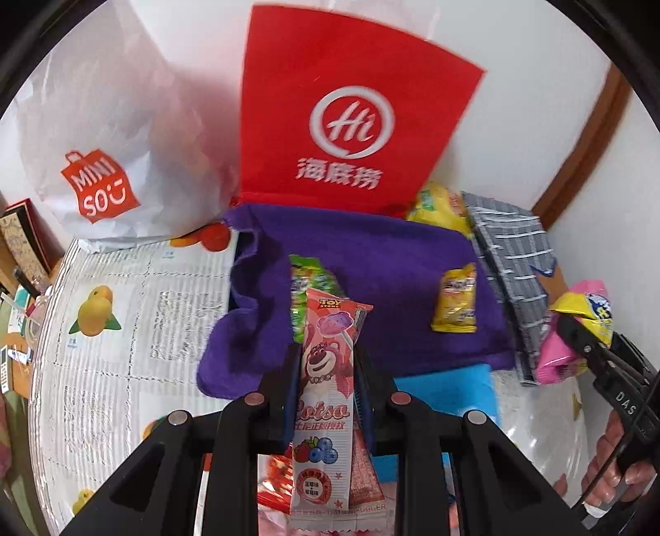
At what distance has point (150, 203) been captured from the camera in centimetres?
20.8

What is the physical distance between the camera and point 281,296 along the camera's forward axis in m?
0.27

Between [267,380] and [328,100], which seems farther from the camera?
[328,100]

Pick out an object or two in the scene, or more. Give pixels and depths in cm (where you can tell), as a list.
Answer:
- blue tissue pack [450, 392]: 18.4 cm
- red Hi paper bag [347, 124]: 21.7 cm
- long pink Lotso snack bar [326, 396]: 9.3 cm
- white Miniso bag [103, 144]
- small yellow packet [456, 301]: 27.3 cm
- purple cloth [384, 264]: 32.2 cm

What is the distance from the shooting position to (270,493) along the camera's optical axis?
0.15 meters

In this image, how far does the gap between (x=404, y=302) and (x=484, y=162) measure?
1.160ft

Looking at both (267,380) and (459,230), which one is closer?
(267,380)

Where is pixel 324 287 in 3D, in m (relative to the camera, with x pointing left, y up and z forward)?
(0.001, -0.001, 0.218)

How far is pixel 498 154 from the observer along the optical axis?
0.37 metres

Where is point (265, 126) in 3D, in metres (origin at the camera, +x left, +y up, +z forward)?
(0.060, 0.159, 0.211)

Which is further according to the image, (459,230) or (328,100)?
(459,230)

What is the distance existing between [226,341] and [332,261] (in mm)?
163

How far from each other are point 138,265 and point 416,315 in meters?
0.34

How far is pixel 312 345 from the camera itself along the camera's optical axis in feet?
0.36

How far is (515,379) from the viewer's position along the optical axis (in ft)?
0.89

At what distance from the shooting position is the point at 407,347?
0.26m

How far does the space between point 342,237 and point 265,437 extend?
0.28 meters

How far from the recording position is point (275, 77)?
0.17 meters
